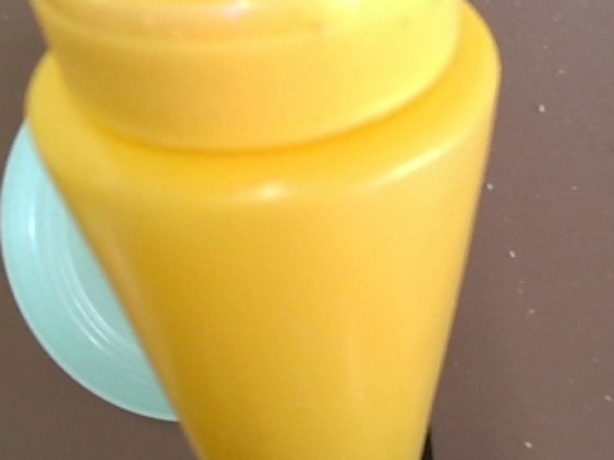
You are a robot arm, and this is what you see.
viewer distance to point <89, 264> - 403 mm
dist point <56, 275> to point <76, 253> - 15 mm
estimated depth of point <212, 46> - 52 mm
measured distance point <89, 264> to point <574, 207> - 259 mm
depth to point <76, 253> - 402 mm
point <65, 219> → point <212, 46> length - 371 mm
